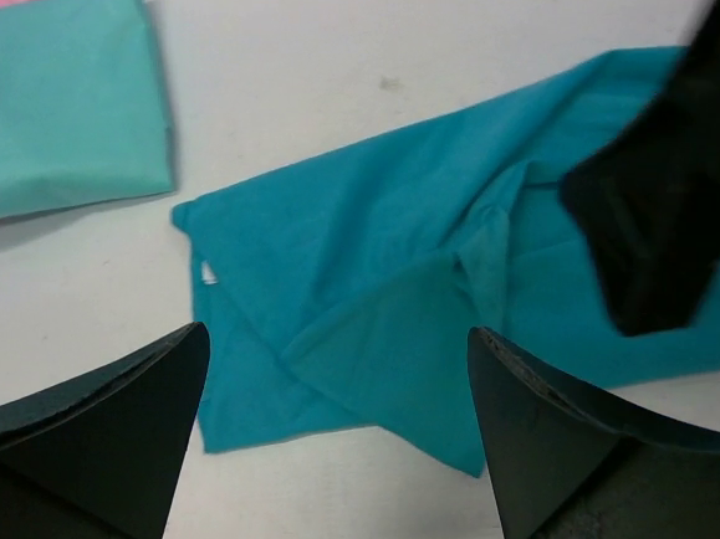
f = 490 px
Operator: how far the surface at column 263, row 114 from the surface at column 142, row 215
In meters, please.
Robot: Around 0.128 meters.
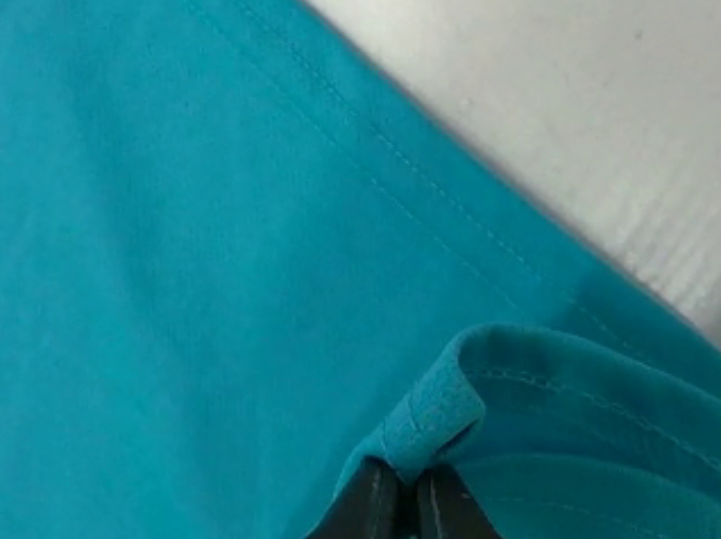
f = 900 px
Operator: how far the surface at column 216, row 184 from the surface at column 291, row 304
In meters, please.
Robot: Around 0.035 meters.
